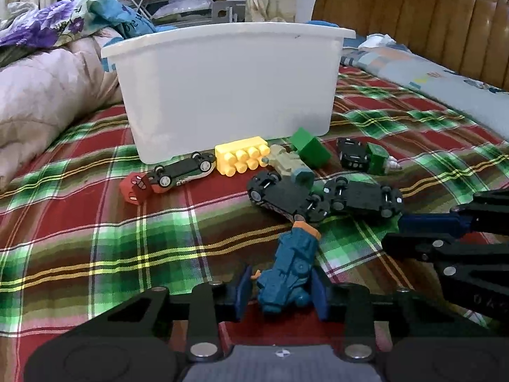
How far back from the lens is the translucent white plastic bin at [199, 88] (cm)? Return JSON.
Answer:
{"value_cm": 22}
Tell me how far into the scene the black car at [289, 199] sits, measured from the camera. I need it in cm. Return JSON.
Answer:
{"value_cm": 19}
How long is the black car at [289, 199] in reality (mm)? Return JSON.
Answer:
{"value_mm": 64}
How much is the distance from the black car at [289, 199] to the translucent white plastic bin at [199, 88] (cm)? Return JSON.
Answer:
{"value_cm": 14}
